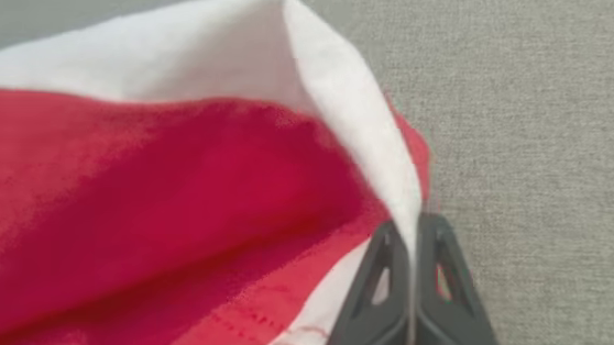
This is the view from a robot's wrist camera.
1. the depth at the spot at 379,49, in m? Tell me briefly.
Its depth is about 0.234 metres.
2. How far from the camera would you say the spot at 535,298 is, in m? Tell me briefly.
0.140 metres, roughly.
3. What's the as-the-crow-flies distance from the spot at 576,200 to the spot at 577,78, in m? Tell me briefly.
The distance is about 0.062 metres.
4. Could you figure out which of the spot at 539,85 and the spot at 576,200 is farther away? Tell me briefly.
The spot at 539,85 sits farther back.
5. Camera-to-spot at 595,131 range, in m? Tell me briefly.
About 0.174 metres.
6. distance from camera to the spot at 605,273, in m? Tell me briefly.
0.139 metres from the camera.
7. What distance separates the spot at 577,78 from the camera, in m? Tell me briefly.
Estimated at 0.194 metres.
